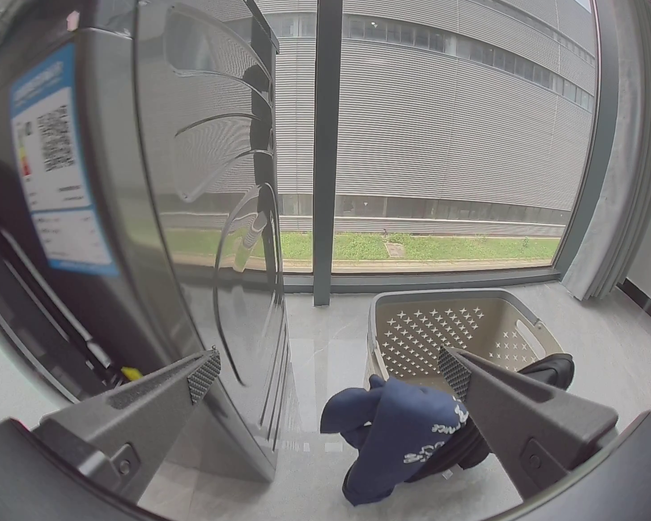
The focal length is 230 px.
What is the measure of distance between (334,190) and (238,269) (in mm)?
530

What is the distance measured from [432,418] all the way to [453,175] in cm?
90.6

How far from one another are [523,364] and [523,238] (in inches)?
37.52

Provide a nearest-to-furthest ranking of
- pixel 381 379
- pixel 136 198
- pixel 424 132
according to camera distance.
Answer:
pixel 136 198 → pixel 381 379 → pixel 424 132

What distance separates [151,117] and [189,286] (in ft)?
0.36

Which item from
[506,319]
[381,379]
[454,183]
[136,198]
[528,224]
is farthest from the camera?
[528,224]

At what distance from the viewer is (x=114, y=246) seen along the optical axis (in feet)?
0.29

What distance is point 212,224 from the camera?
181 millimetres

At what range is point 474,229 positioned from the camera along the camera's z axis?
993 mm

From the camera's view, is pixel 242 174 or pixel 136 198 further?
pixel 242 174

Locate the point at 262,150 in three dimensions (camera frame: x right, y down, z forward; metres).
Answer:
(-0.095, -0.163, 0.318)

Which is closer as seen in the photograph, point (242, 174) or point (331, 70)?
point (242, 174)

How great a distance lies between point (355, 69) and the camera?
0.64m

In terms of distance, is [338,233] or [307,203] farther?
[338,233]

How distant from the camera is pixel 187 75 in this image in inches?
4.28

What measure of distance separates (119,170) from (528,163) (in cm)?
134.6

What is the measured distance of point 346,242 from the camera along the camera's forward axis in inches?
39.57

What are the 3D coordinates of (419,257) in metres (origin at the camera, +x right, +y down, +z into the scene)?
(0.444, -0.008, 1.061)

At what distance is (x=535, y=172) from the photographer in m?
0.84

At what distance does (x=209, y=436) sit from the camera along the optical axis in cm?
16.6

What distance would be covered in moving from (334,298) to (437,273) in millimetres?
532

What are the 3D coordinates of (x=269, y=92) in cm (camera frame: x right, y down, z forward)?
(-9.4, -27.7, 32.1)

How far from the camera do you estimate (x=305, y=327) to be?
33.92 inches
